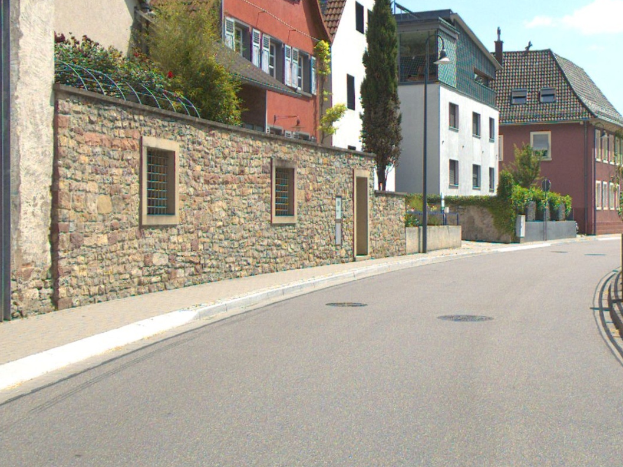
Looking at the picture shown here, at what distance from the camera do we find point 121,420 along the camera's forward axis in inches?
280

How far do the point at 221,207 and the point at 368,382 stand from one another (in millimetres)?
10265

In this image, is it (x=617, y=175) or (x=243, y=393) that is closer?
(x=243, y=393)

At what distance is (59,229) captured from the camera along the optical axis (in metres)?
13.3

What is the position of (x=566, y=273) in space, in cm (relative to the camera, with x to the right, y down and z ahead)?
(670, 101, 2462)

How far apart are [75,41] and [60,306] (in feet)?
23.3

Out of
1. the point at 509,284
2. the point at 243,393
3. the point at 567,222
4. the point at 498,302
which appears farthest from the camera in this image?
the point at 567,222

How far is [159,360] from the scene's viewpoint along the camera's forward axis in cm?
993

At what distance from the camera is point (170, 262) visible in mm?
16717

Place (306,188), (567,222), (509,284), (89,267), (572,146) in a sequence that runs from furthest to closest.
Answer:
(572,146), (567,222), (306,188), (509,284), (89,267)

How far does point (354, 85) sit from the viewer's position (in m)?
34.4

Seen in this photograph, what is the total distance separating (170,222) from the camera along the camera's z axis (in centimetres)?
1661

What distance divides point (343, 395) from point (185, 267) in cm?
950

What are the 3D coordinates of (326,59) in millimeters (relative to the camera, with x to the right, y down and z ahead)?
(503, -5604, 31997)

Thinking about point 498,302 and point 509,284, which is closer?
point 498,302

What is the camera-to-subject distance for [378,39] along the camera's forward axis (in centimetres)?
2967

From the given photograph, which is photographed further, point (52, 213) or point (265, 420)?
point (52, 213)

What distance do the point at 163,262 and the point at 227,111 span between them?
404cm

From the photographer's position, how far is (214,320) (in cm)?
1365

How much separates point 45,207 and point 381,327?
4791 millimetres

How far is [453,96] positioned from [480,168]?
6677 millimetres

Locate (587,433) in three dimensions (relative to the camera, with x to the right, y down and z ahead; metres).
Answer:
(1.98, 1.37, 6.75)

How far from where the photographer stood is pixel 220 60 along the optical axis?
62.7ft
